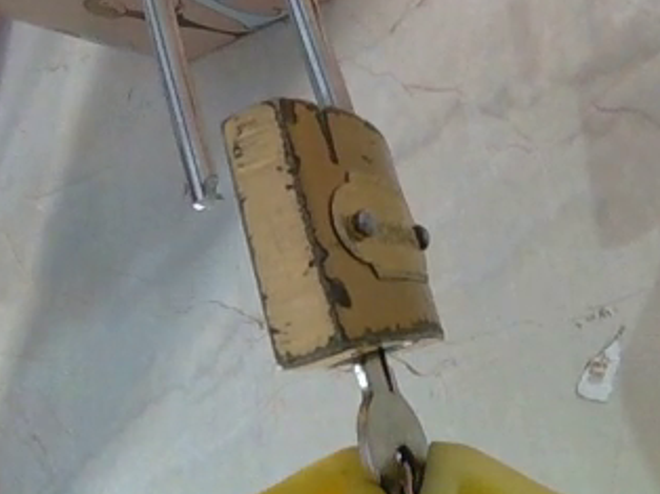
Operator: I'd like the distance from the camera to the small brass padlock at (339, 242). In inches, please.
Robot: 3.2 in
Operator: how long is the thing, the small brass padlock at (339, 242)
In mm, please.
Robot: 26 mm
